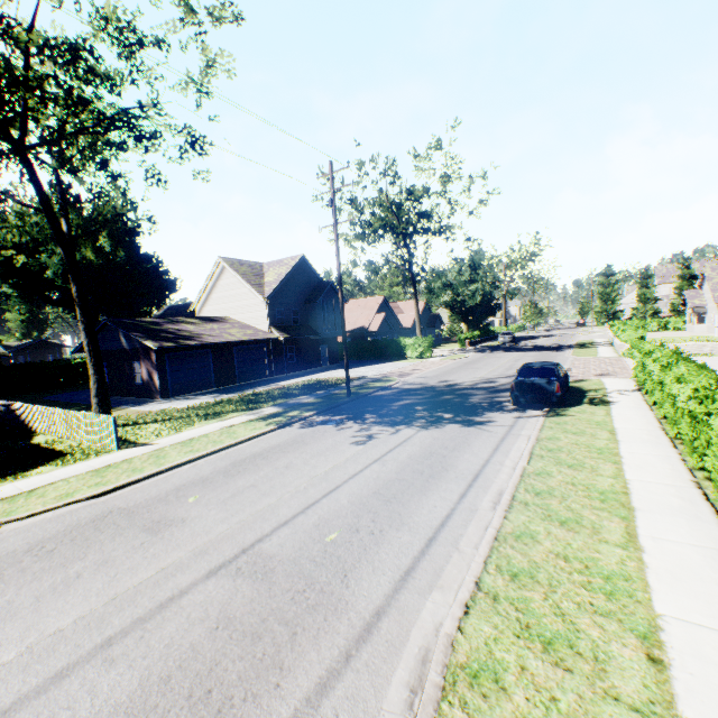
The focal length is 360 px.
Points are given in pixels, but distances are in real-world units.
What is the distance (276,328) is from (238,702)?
29853 mm

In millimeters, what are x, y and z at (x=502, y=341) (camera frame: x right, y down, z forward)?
(20171, -2452, 50625)

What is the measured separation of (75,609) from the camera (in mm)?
5051

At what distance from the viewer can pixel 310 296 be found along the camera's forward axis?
35.8m

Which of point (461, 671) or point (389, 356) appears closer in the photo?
point (461, 671)

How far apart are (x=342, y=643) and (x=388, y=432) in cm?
835

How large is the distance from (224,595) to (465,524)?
13.4 ft

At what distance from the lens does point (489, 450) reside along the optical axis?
10.0 meters

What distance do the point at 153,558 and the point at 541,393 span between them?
42.4 feet

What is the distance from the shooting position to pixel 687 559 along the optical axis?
5012 mm

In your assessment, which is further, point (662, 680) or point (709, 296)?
point (709, 296)

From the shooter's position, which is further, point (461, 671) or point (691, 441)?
point (691, 441)

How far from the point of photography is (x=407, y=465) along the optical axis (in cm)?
940

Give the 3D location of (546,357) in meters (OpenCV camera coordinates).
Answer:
(16.10, -0.14, 30.77)

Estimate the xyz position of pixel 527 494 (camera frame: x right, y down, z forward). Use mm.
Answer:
(3373, 2701, 7172)

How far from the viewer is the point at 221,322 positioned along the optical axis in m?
31.5

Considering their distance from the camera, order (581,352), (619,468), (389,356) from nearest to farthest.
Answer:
1. (619,468)
2. (581,352)
3. (389,356)

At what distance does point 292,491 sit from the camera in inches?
327

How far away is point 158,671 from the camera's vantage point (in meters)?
3.99

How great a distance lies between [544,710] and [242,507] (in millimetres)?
6134

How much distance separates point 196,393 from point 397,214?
23454mm

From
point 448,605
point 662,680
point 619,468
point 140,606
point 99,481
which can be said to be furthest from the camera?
point 99,481

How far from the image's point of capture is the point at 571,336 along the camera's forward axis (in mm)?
56406
